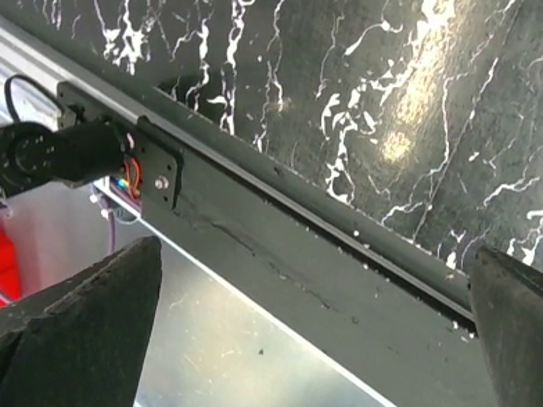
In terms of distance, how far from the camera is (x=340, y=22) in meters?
0.391

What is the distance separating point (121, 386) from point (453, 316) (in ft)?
1.175

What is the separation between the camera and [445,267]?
41.7 cm

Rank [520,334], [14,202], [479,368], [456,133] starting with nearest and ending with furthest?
1. [520,334]
2. [456,133]
3. [479,368]
4. [14,202]

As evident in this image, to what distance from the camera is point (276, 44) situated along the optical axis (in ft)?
1.428

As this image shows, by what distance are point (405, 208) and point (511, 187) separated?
8.6 centimetres

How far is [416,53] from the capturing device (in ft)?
1.190

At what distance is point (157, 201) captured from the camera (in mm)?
605

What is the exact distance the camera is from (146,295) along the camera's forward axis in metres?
0.134

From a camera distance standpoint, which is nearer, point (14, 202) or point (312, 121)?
point (312, 121)

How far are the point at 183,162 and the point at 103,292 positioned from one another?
0.455 meters

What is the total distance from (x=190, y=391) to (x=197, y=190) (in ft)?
0.994

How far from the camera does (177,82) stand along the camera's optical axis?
52.5 cm

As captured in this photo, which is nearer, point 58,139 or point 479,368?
point 479,368

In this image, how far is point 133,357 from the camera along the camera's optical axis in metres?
0.126

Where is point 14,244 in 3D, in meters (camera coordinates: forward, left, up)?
(0.893, 0.405, -0.064)

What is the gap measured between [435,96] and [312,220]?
0.169 meters

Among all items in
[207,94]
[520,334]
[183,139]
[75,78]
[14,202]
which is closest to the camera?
[520,334]

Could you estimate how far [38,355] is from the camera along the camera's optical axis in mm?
87

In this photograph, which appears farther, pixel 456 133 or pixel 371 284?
pixel 371 284

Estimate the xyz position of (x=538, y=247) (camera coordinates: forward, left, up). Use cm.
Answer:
(36.0, -18.3, -3.0)

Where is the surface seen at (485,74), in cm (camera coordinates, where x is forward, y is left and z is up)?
(33.9, -13.9, 8.4)

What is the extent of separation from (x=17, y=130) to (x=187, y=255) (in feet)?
0.703
